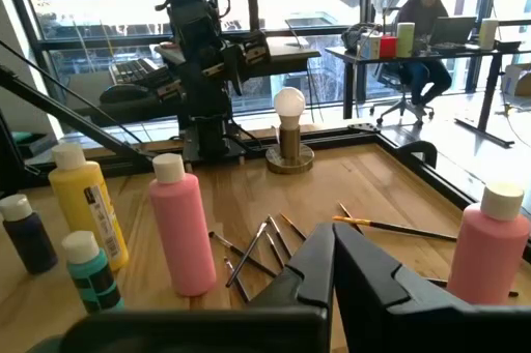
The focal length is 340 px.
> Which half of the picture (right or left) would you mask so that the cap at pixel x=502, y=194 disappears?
right
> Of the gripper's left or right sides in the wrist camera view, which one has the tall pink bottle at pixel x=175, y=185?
left
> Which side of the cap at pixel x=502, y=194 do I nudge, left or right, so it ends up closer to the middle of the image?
right
